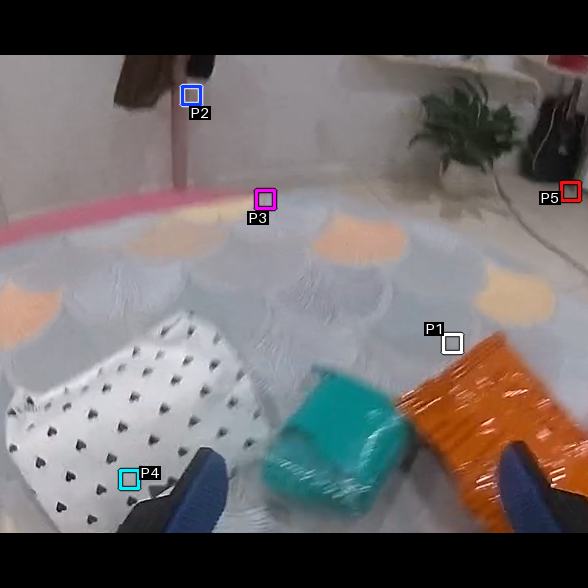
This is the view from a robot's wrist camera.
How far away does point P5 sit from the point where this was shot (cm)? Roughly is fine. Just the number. 231
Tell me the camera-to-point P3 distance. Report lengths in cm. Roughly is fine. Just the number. 30
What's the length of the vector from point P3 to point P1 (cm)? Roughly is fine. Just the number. 15
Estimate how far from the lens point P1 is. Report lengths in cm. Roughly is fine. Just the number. 22
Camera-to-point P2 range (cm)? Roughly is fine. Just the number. 154
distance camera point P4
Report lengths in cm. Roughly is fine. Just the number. 14
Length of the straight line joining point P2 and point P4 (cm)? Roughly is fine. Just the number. 162
